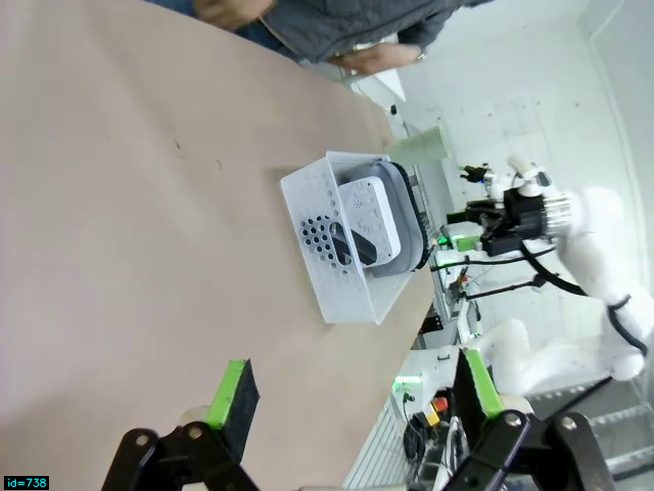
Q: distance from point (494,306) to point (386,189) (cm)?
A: 294.6
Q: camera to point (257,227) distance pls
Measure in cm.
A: 38.9
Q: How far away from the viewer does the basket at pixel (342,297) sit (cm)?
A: 44.7
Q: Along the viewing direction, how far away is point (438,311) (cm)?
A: 198.1
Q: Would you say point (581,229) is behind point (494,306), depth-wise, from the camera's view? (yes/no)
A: no
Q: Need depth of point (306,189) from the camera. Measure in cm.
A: 43.7
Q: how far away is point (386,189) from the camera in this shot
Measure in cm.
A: 59.8
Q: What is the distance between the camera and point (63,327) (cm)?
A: 18.4
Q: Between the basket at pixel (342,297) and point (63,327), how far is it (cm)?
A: 32.0
